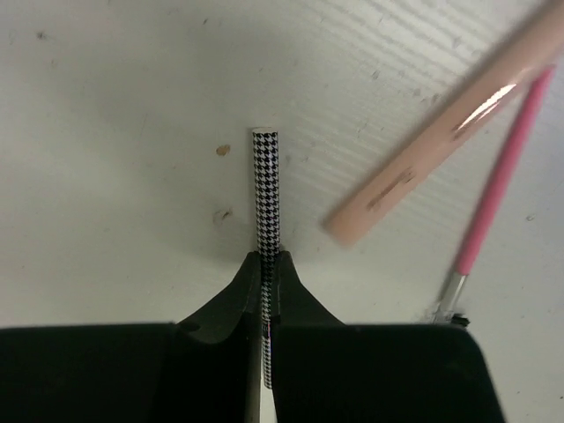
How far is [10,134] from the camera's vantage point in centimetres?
12.9

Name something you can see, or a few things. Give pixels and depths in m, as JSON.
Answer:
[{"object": "thin houndstooth black-and-white pencil", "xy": [265, 185], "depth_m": 0.133}, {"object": "thick beige-pink pencil", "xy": [441, 132], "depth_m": 0.128}, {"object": "thin pink pencil", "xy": [500, 189], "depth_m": 0.138}]

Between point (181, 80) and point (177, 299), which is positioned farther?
point (177, 299)

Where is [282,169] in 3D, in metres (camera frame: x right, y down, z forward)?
(-0.001, -0.017, 0.135)

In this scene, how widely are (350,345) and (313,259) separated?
0.120 m

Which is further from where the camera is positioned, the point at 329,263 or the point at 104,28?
the point at 329,263

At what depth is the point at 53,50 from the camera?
0.116 meters

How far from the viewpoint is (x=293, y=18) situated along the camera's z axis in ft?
0.369

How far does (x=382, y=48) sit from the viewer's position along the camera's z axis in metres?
0.116

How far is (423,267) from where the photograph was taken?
154 mm

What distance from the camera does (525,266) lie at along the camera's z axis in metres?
0.154

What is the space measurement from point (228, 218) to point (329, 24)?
0.080 meters

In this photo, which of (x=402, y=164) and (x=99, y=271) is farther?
(x=99, y=271)

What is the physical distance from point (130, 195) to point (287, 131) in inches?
2.66

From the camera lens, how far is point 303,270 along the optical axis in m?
0.155

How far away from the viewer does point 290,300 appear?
0.092m

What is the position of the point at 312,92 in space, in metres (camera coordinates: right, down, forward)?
(0.010, -0.043, 0.123)

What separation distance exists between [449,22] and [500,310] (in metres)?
0.131
